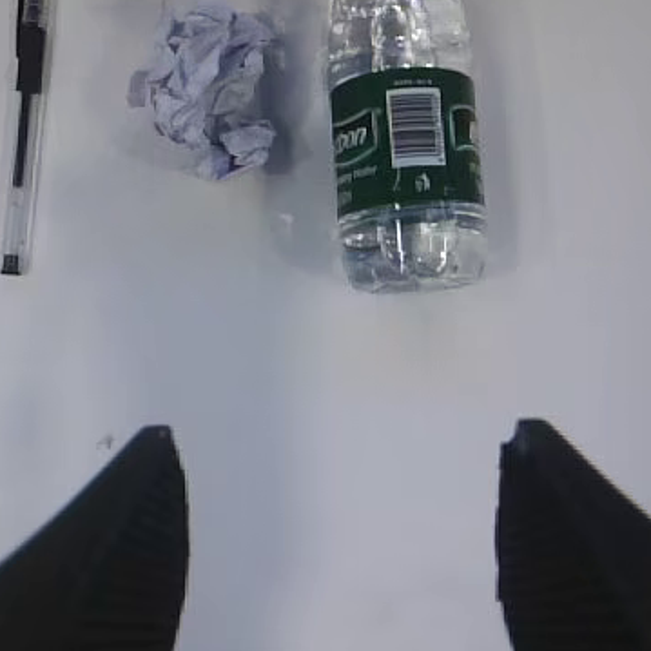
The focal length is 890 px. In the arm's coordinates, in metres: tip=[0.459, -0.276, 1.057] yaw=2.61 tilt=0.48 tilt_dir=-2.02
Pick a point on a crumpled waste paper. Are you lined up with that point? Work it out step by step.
Crumpled waste paper: at (207, 89)
Going straight down, the gripper lands at: (352, 348)
Error right in the image ≈ -0.056 m
Error up in the image ≈ 0.104 m
Image right, in the arm's axes = (cos(yaw), sin(yaw)) = (cos(2.61), sin(2.61)) = (-0.862, 0.507)
Image up, in the arm's axes = (-sin(yaw), cos(yaw)) = (-0.507, -0.862)
Move = error right * image right + error up * image up = -0.056 * (-0.862, 0.507) + 0.104 * (-0.507, -0.862) = (-0.004, -0.118) m
Goal = tip + move = (0.459, -0.276) + (-0.004, -0.118) = (0.455, -0.394) m
Distance to move = sqrt((-0.004)^2 + (-0.118)^2) = 0.118 m
Lined up (within 0.02 m)? 0.118 >= 0.02, so no
